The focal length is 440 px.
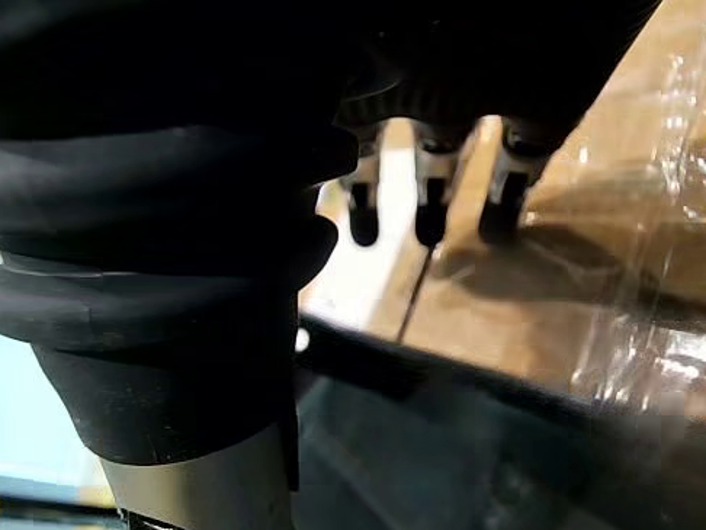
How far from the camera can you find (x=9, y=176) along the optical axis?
0.049 metres

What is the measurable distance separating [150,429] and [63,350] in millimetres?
16

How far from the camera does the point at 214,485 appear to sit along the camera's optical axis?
0.069 m

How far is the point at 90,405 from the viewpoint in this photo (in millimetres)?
63

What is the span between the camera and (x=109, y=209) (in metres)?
0.050

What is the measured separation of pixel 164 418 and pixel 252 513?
0.024 metres

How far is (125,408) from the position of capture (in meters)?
0.063

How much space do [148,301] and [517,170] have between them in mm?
107

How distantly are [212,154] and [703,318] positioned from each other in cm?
11.5

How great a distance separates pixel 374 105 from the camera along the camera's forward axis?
0.295 ft

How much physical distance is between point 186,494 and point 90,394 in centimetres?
2.2

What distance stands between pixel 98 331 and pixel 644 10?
3.86 inches

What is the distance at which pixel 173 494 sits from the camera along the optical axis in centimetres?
6.8

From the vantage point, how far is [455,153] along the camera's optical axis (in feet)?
0.416

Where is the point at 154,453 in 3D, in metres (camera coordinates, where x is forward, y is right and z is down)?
(0.066, -0.030, 0.028)

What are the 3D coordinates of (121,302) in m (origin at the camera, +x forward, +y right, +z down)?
(0.055, -0.028, 0.005)

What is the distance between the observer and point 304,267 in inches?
2.62

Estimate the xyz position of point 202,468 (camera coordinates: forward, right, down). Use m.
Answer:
(0.068, -0.023, 0.032)
